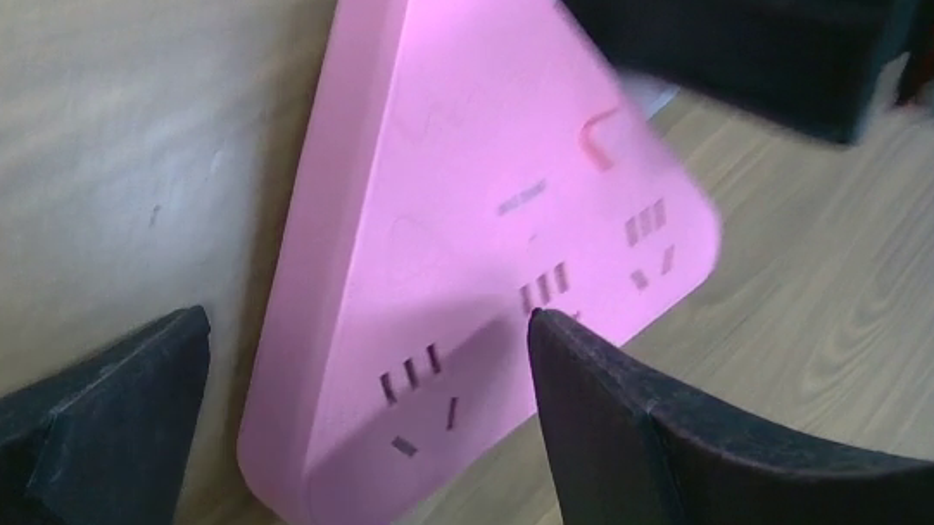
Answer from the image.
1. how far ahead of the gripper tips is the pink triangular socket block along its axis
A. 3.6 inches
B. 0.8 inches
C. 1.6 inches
B
